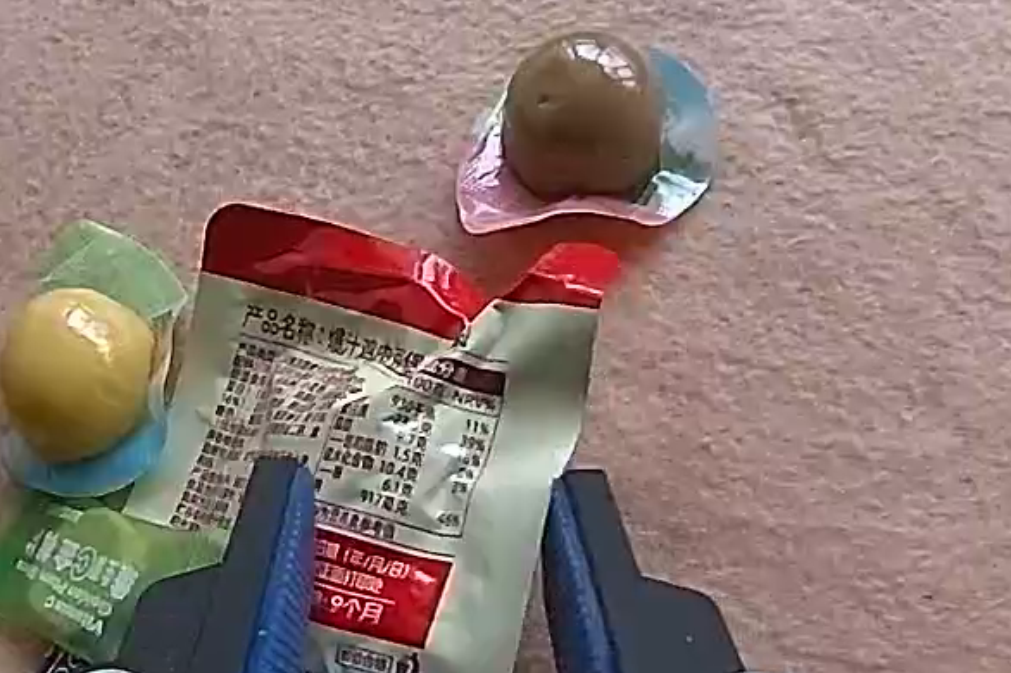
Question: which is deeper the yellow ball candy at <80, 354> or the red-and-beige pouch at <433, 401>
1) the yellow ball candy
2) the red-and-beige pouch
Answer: 1

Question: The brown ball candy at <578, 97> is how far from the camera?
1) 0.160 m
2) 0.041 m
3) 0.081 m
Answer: 1

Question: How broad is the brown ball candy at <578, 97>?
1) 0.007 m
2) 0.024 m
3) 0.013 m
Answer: 2

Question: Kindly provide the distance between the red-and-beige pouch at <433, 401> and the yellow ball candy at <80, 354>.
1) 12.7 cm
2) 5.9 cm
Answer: 2

